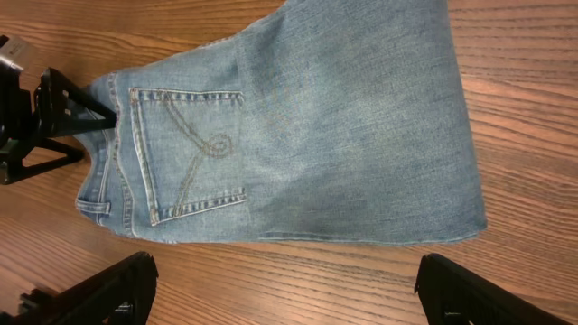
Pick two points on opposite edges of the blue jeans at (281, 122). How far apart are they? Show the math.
True span: about 35.2 cm
Opposite edges: (117, 122), (468, 122)
Apparent span = 468 - 117 = 351 px
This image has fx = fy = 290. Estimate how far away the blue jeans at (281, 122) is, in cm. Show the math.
Depth = focal length * true span / apparent span = 290 * 35.2 / 351 = 29.1 cm
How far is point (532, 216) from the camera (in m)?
0.234
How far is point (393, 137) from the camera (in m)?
0.251
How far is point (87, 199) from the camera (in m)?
0.360
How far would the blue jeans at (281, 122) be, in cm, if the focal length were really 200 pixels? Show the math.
Depth = focal length * true span / apparent span = 200 * 35.2 / 351 = 20.1 cm
